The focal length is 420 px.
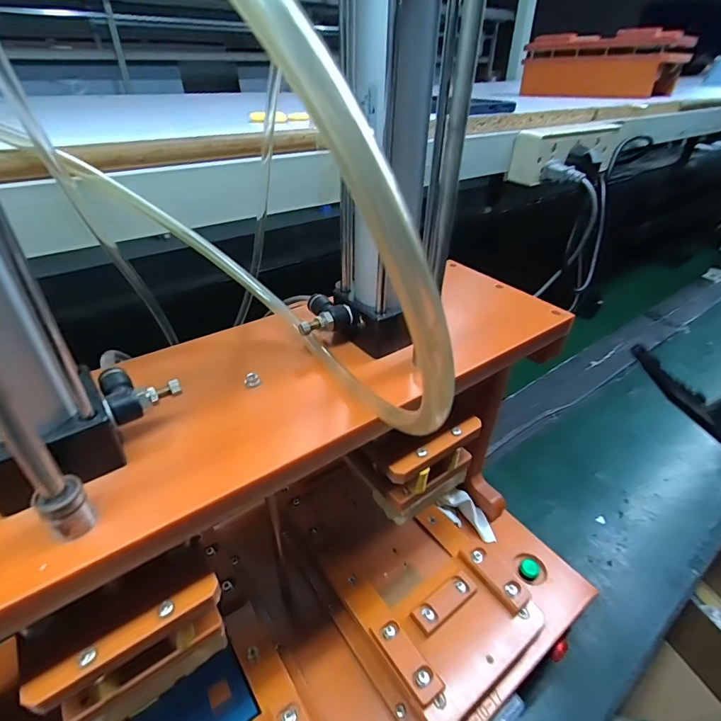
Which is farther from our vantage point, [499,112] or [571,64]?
[571,64]

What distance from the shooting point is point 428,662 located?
0.295 meters

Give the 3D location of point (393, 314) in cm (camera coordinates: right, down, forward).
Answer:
(1.8, -2.6, 23.6)

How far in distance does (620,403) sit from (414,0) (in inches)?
31.39

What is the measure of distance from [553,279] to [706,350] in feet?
2.395

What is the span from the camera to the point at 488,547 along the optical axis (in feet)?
1.335

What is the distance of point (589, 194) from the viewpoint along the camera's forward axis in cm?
44.4

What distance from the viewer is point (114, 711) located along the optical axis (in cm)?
19.3

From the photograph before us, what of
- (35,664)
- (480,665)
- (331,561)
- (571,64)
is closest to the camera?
(35,664)

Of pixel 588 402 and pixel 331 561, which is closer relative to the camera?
pixel 331 561

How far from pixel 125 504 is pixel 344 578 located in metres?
0.229

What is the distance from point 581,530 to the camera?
1.859 ft

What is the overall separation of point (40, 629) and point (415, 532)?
0.929 feet

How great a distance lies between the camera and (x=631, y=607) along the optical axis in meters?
0.486

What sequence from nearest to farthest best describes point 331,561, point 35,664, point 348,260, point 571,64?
1. point 35,664
2. point 348,260
3. point 331,561
4. point 571,64

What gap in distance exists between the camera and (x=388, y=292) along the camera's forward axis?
23.1 centimetres

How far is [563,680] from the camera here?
0.417 meters

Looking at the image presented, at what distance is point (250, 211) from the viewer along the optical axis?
0.944 feet

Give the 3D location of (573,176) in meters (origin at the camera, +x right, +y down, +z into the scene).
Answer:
(0.223, -0.192, 0.442)

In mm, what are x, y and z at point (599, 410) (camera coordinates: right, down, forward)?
(436, 91, 771)

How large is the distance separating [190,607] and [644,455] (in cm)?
72.0

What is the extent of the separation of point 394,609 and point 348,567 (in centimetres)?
4.9

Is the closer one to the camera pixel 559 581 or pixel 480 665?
pixel 480 665
